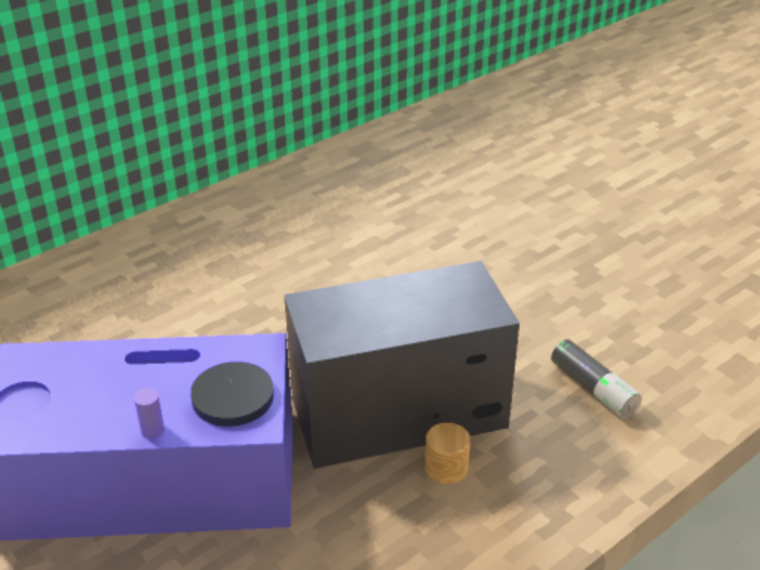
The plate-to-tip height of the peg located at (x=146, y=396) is 0.027 m.
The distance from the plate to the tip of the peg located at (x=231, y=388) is 0.007 m.
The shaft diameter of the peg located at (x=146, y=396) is 0.014 m.
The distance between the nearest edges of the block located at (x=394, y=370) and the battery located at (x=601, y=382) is 0.051 m.
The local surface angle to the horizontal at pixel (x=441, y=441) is 1 degree.
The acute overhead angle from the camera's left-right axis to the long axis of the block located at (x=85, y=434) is 3 degrees.
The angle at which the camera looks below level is 37 degrees.
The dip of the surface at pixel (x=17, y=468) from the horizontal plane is 90 degrees.
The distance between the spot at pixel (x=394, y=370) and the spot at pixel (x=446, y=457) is 0.065 m.
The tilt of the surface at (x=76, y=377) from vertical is 90 degrees.
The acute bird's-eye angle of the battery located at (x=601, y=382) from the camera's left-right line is 56 degrees.
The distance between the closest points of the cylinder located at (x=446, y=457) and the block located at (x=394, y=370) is 0.009 m.
